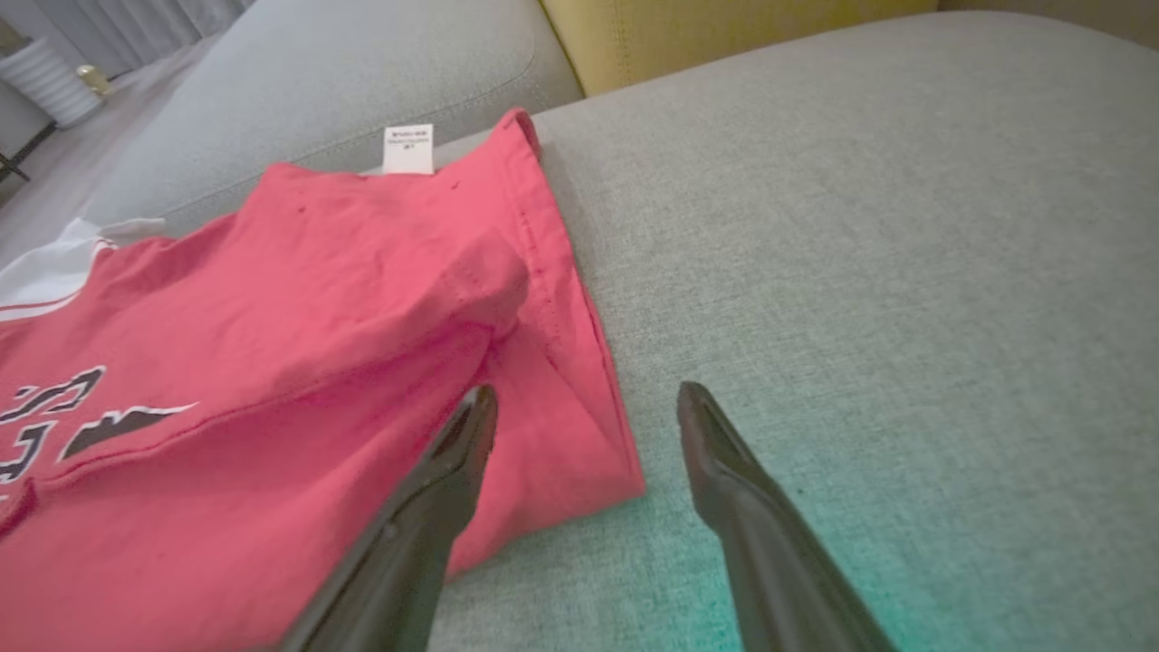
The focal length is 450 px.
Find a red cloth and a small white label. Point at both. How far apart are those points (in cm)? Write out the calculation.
Red cloth: at (267, 347), depth ≈ 16.7 cm
Small white label: at (408, 141), depth ≈ 23.7 cm
Gap in the image plane ≈ 11.6 cm
Depth gap = 23.7 - 16.7 = 7.0 cm
Distance = √(gap in the image plane² + depth gap²) = √(11.6² + 7.0²) = 13.5 cm
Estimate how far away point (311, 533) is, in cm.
11.0
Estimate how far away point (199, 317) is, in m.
0.196
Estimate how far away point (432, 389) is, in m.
0.125
